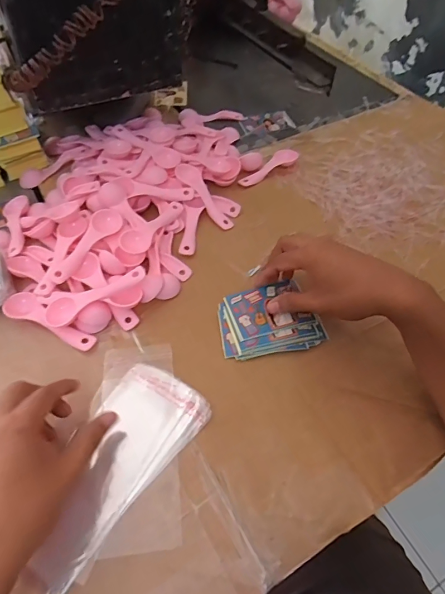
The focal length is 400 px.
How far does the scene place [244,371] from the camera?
414 mm

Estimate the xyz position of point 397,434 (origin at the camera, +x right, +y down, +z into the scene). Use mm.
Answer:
(174, 136, 396)

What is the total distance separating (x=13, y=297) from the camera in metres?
0.444

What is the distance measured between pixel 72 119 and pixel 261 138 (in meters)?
0.331

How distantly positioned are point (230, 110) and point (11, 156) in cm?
37.3

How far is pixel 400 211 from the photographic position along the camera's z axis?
1.858 ft

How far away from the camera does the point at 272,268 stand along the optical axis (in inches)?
16.92

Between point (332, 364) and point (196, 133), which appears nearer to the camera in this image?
point (332, 364)

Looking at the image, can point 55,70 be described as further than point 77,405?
Yes

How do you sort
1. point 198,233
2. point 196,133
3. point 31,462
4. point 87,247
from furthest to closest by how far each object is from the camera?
point 196,133
point 198,233
point 87,247
point 31,462

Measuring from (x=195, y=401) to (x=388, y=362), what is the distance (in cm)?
20.9

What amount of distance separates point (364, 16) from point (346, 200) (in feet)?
3.695

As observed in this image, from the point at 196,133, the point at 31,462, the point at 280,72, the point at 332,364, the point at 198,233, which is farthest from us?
the point at 280,72

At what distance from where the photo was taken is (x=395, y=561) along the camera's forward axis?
1.698 ft

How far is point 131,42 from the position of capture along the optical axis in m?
0.500

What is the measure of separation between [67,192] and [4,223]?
0.089 meters

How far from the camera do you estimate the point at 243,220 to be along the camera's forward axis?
54.2 cm

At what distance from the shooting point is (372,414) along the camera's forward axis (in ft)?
1.322

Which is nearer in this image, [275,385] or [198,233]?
[275,385]

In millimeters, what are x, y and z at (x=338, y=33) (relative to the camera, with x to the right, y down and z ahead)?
(420, -949, 1441)

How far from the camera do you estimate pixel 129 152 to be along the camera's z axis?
1.839ft

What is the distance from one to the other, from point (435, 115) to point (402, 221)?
29.4cm

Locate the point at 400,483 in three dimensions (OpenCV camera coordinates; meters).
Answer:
(0.165, 0.173, 0.371)
